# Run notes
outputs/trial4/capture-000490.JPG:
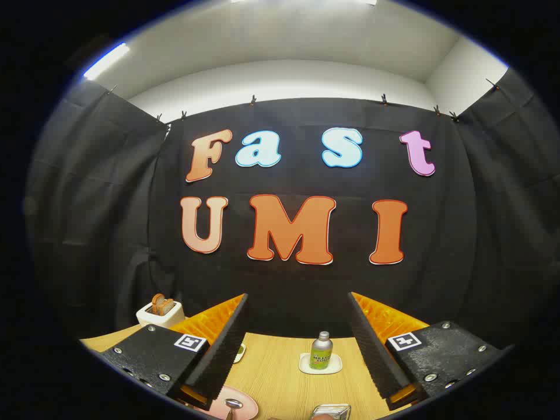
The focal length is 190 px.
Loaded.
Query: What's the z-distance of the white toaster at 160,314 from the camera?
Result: ~45.1 centimetres
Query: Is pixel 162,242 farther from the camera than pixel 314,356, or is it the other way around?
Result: Pixel 162,242
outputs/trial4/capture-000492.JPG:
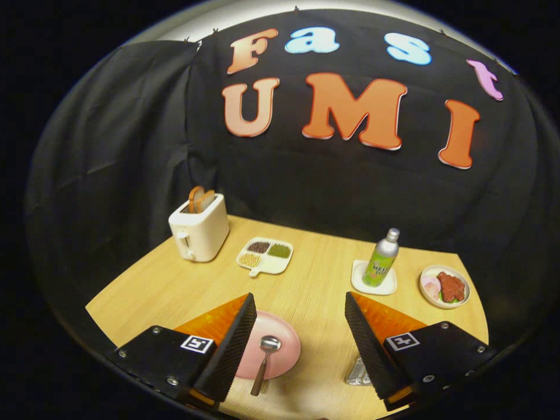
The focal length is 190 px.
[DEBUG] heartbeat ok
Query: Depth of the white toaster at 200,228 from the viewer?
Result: ~49.9 centimetres
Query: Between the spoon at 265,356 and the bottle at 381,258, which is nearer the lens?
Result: The spoon
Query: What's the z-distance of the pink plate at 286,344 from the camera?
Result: ~29.2 centimetres
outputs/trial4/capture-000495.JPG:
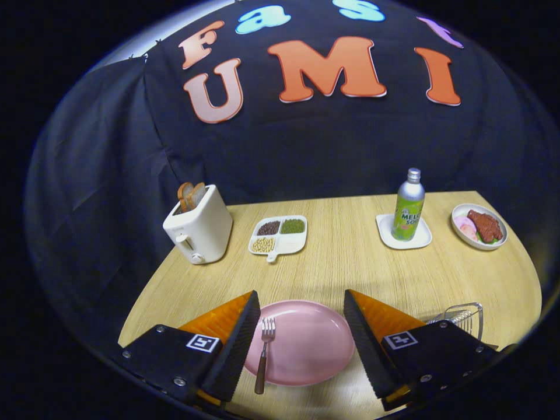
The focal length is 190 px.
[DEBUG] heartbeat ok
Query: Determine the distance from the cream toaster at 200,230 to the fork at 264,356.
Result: ~35.0 centimetres
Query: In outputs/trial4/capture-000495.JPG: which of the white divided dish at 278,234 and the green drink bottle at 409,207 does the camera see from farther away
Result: The white divided dish
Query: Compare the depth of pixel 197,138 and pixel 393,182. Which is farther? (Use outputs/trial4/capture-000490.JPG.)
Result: Pixel 197,138
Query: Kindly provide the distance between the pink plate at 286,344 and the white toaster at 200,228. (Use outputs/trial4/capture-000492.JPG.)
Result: ~39.6 centimetres
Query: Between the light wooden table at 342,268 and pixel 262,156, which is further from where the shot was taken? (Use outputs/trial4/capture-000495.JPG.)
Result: Pixel 262,156
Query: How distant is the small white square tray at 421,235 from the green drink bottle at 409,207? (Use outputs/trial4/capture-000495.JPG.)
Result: ~12.8 centimetres
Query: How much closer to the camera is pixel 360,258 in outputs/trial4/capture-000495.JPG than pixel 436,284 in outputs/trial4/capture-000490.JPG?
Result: 20.0 centimetres
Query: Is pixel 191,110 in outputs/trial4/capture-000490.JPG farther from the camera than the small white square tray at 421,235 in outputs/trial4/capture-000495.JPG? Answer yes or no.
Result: Yes
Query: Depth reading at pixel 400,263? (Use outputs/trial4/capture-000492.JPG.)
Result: ~50.0 centimetres
